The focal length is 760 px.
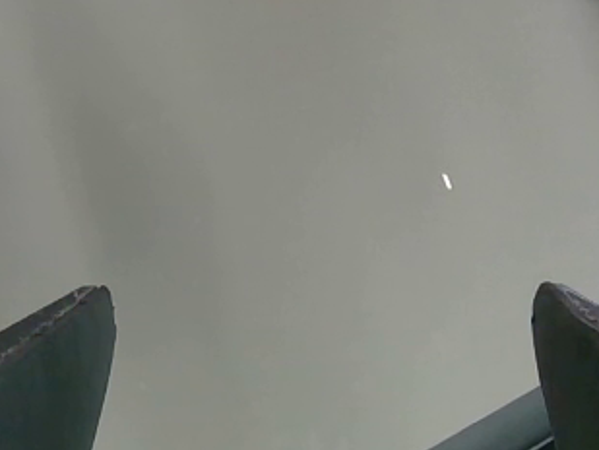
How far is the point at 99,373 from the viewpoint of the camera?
0.142 metres

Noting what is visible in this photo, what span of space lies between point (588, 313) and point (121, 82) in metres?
0.224

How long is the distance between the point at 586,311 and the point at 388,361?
23.5 cm

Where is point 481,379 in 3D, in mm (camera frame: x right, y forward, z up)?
(91, 375, -76)

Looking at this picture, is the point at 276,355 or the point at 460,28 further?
the point at 460,28

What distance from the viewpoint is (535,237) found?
391 mm

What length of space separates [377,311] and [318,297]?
0.031 meters

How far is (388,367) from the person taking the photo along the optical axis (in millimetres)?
352

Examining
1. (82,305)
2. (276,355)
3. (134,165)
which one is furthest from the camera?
(276,355)

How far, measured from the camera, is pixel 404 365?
0.356 meters

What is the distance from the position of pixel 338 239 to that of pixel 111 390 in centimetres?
11.6

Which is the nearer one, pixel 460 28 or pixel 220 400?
pixel 220 400

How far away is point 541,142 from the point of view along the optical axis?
0.392m

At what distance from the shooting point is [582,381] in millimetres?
119

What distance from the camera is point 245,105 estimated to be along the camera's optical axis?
1.054 feet

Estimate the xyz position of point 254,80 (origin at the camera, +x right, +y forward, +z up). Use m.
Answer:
(-0.019, 0.323, 0.062)

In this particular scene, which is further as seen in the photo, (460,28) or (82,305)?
(460,28)

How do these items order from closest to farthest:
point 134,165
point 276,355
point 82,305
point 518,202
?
point 82,305
point 134,165
point 276,355
point 518,202

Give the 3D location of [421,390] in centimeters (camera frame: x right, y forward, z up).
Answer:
(5.8, 36.0, -7.9)

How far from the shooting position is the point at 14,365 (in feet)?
0.342

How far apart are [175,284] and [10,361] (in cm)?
20.5

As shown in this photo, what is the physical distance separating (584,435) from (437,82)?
0.875 ft

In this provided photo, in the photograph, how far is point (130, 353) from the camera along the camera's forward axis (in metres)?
0.301
